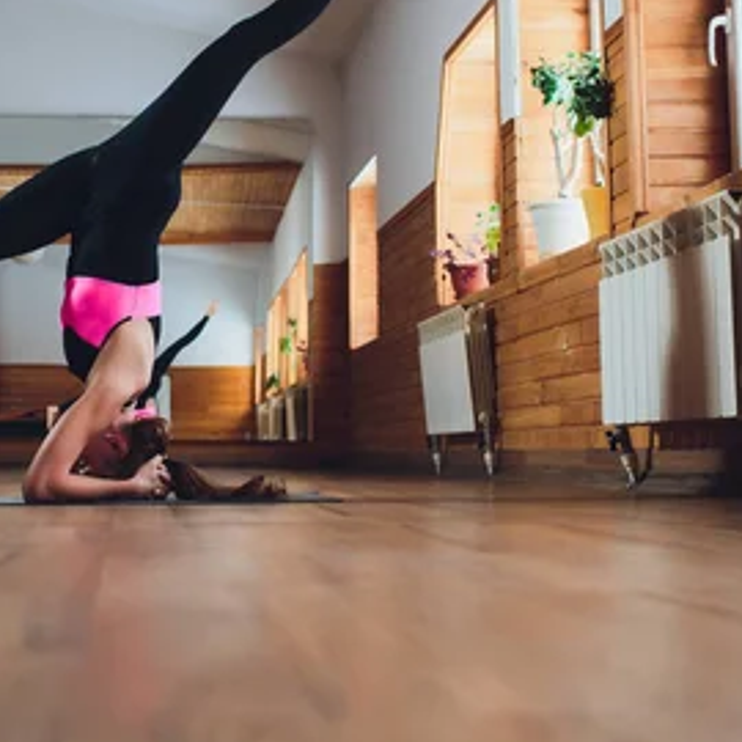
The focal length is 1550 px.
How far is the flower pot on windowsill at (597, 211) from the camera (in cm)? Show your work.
Opposite edges: (591, 185), (602, 236)
Physical span ≈ 17.8 cm
Span in pixels = √((602 - 591)² + (236 - 185)²) = 52 px
Depth = focal length · physical span / span in pixels = 1550 · 17.8 / 52 = 530.6 cm
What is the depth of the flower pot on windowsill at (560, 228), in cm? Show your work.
Opposite edges: (554, 197), (566, 252)
Physical span ≈ 20.4 cm
Span in pixels = √((566 - 554)² + (252 - 197)²) = 56 px
Depth = focal length · physical span / span in pixels = 1550 · 20.4 / 56 = 564.6 cm
